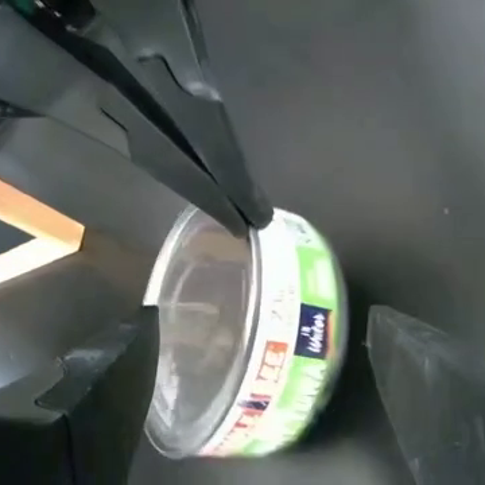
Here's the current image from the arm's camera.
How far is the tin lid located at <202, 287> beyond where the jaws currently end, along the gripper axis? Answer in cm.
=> 3.4 centimetres.
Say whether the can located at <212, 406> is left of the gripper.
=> Yes.
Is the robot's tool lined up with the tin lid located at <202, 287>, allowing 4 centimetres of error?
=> Yes.
